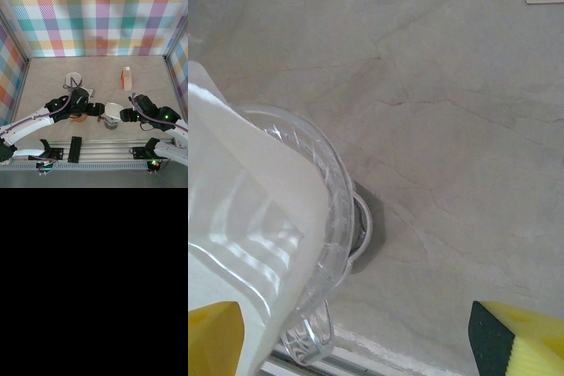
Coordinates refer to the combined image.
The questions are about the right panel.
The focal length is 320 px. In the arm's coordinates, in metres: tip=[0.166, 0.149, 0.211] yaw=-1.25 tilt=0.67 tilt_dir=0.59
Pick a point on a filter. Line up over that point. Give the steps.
Filter: at (193, 212)
Going straight down, the gripper lands at: (403, 275)
Error right in the image ~ -0.086 m
Error up in the image ~ 0.039 m
Image right, in the arm's axes = (cos(yaw), sin(yaw)) = (cos(-1.25), sin(-1.25)) = (0.315, -0.949)
Image up, in the arm's axes = (-sin(yaw), cos(yaw)) = (0.949, 0.315)
Move = error right * image right + error up * image up = -0.086 * (0.315, -0.949) + 0.039 * (0.949, 0.315) = (0.010, 0.094) m
Goal = tip + move = (0.166, 0.149) + (0.010, 0.094) = (0.176, 0.243) m
Length of the move = sqrt(0.010**2 + 0.094**2) = 0.095 m
Lined up before moving (within 0.02 m)? 0.095 >= 0.02, so no
